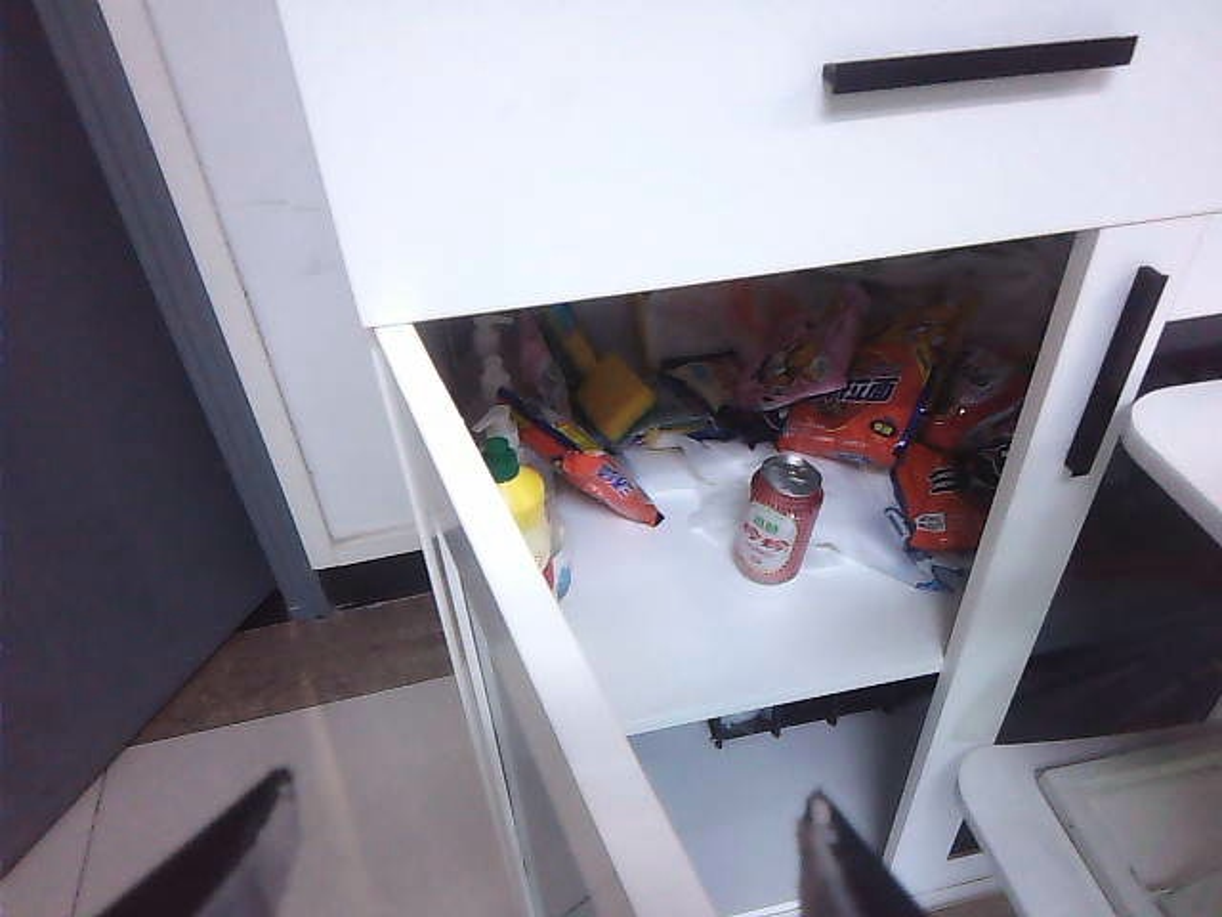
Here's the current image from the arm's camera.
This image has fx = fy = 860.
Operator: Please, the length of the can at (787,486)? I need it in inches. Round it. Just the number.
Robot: 5
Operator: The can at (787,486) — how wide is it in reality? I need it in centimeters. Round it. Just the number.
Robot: 6
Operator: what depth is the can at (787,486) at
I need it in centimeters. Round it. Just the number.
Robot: 74
